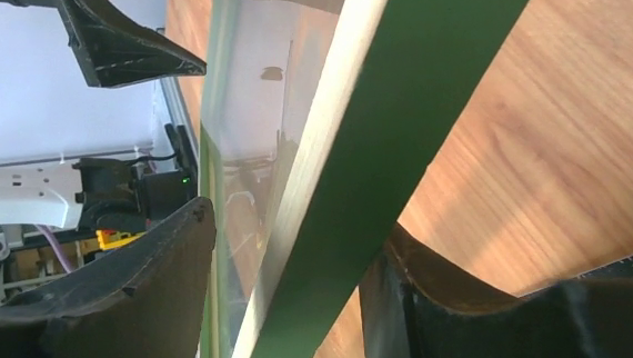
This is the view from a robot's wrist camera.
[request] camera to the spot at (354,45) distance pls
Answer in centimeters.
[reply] 7.4 centimeters
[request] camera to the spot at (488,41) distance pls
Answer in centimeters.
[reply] 7.1 centimeters
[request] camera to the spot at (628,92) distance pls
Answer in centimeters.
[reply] 13.0 centimeters
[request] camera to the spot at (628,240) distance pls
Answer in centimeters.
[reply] 13.7 centimeters
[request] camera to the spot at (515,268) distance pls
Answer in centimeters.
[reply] 17.4 centimeters
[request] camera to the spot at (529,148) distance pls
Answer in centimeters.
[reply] 16.2 centimeters
